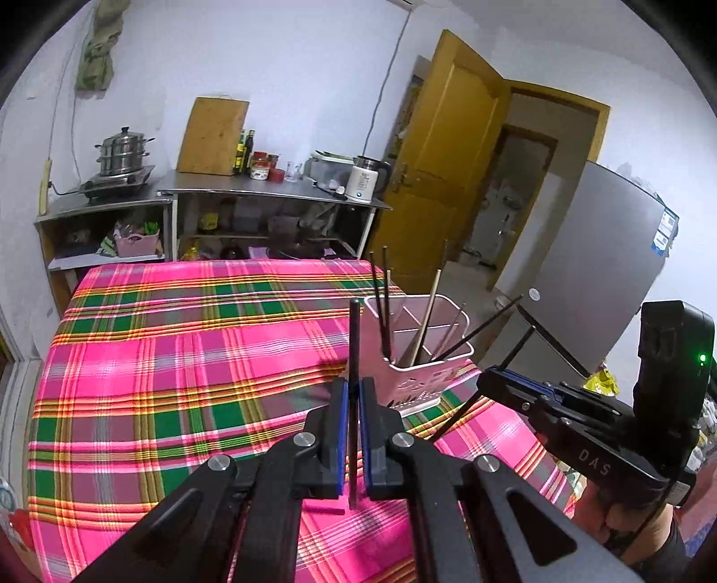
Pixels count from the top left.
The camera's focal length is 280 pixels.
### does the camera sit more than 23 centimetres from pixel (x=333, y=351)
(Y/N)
Y

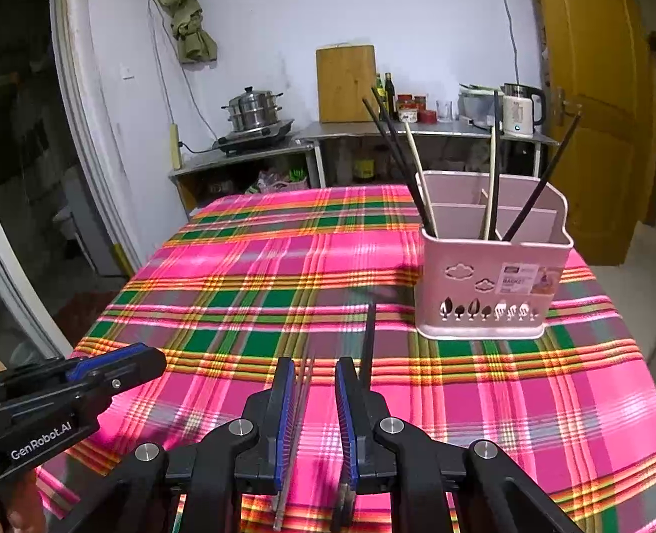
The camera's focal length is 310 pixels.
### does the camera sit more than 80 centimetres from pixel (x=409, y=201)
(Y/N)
N

